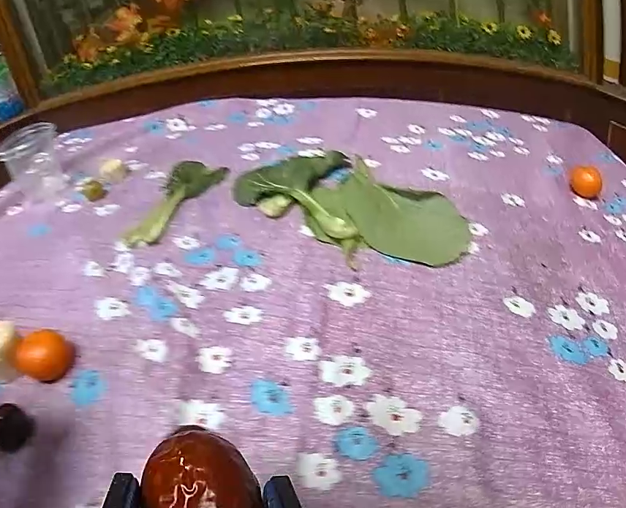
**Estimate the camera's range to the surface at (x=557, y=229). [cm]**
35.7

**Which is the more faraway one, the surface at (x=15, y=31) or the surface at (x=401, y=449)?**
surface at (x=15, y=31)

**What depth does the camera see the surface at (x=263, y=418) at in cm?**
20.7

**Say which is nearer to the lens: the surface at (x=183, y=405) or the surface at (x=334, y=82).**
surface at (x=183, y=405)

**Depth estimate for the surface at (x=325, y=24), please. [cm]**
122.0

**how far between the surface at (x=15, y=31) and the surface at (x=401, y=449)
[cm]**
163.0

